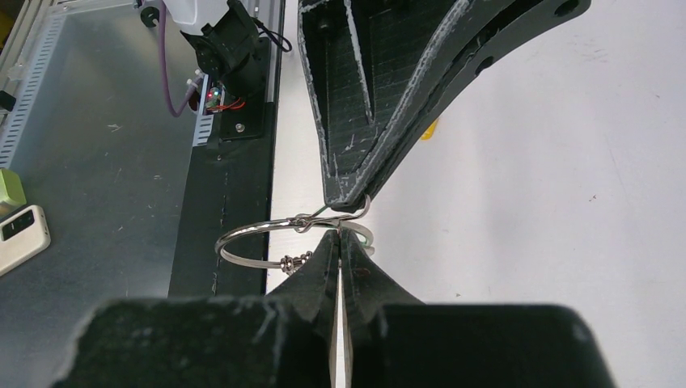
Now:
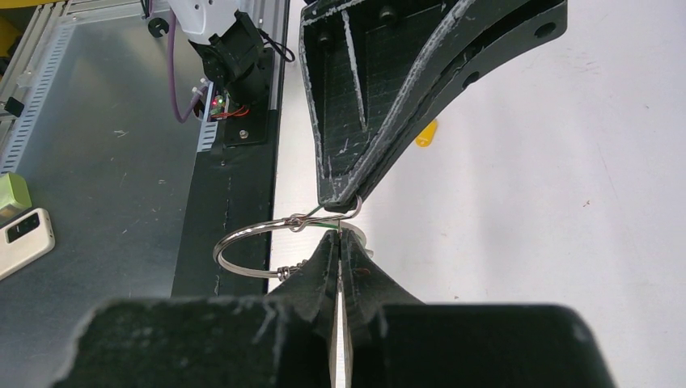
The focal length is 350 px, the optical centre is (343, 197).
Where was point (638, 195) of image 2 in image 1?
[647, 188]
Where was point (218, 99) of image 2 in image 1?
[214, 91]
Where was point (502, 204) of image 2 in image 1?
[506, 198]
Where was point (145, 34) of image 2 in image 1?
[137, 24]
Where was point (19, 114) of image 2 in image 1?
[11, 108]
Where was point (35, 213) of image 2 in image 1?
[30, 210]
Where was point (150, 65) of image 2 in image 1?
[143, 56]
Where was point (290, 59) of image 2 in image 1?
[287, 49]
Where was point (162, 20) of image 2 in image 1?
[154, 9]
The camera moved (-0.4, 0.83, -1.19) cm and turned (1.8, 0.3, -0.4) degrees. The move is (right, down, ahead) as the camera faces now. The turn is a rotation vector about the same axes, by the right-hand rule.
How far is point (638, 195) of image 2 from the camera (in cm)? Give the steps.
Match in image 1: (647, 188)
Lens distortion: small
With the camera's turn undone = (647, 188) rotated by (-1.8, -0.3, 0.4) degrees = (644, 201)
Shift in x = 644 - 638 = 6 px, too small to triangulate
Depth by eye: about 42.7 cm
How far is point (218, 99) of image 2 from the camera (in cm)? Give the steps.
Match in image 1: (214, 91)
Lens distortion: small
With the camera's turn undone = (214, 91) rotated by (-1.8, -0.3, 0.4) degrees = (214, 102)
Shift in x = 214 - 218 = -4 px, too small to triangulate
Depth by eye: about 57.7 cm
